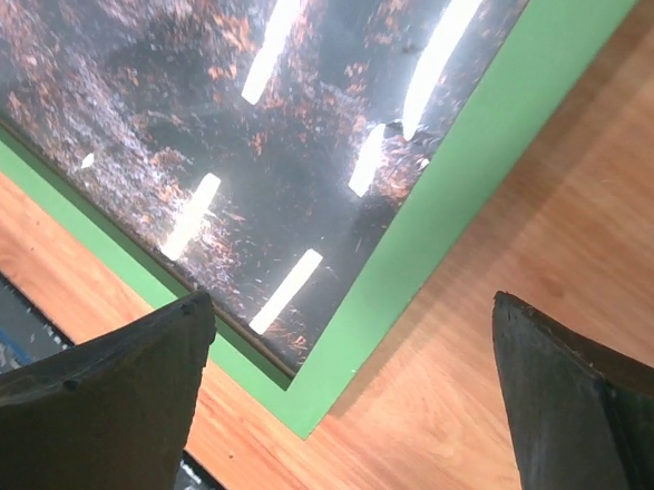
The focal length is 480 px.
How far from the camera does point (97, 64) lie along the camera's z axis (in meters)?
0.217

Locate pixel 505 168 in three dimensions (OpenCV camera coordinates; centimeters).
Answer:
(5.0, -2.1, 13.0)

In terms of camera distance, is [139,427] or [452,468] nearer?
[139,427]

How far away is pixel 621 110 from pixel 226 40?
133mm

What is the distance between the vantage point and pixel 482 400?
185 millimetres

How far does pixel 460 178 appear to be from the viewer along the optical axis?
0.455ft

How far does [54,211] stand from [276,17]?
0.177 m

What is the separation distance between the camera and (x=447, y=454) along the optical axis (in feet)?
0.678

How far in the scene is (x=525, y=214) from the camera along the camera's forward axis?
14.9cm

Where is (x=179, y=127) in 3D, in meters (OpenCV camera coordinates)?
(-0.061, -0.049, 0.205)

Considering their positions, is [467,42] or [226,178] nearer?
[467,42]

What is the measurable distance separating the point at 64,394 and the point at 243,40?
134mm

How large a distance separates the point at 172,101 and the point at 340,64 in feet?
0.269

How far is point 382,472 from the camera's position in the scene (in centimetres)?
23.4

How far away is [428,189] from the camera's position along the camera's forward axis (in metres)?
0.146

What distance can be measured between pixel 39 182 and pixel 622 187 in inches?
10.69

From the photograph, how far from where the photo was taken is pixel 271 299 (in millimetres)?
213

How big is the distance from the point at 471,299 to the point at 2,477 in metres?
0.142

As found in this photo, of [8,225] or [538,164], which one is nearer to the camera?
[538,164]

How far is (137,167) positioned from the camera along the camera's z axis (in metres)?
0.229

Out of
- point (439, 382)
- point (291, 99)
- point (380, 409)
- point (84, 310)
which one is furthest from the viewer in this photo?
point (84, 310)

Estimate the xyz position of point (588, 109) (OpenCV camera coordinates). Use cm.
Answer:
(7.4, -3.8, 12.9)

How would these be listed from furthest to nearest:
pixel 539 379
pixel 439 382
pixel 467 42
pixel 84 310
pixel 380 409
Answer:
1. pixel 84 310
2. pixel 380 409
3. pixel 439 382
4. pixel 467 42
5. pixel 539 379
